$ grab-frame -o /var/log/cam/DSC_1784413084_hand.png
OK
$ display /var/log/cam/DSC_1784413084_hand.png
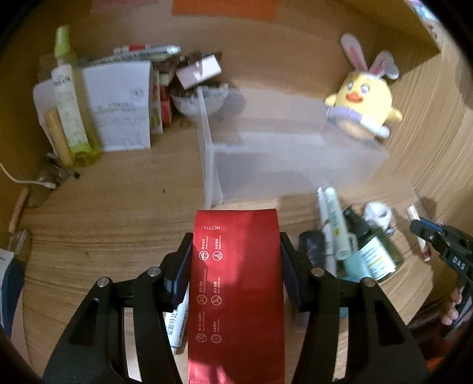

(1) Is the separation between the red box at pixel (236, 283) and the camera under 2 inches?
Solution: no
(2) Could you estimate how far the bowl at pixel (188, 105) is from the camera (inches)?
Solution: 10.7
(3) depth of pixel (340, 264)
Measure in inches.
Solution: 5.7
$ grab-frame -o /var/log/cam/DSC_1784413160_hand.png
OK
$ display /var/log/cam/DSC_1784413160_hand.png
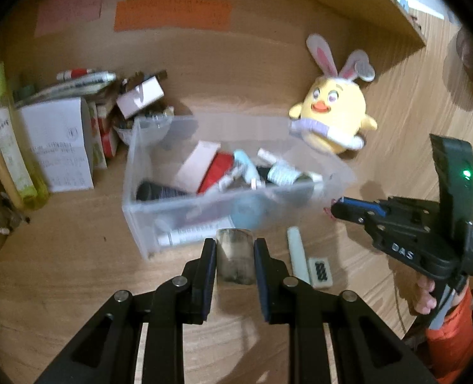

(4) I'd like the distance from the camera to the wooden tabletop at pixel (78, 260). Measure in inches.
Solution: 5.9
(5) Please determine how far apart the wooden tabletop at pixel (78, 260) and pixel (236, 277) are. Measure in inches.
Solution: 7.1
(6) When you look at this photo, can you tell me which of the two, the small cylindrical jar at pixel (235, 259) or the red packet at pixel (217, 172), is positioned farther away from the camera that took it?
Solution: red packet
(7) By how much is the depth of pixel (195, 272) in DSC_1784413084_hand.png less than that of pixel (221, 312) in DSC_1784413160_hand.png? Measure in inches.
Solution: 2.3
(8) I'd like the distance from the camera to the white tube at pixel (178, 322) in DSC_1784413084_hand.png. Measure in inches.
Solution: 4.0
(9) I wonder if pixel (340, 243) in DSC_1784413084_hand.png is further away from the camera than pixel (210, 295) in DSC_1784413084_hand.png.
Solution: yes
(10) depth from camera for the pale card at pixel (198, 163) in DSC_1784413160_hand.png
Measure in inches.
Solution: 9.7
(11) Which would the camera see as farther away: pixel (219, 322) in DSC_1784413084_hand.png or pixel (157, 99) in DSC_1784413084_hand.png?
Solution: pixel (157, 99) in DSC_1784413084_hand.png
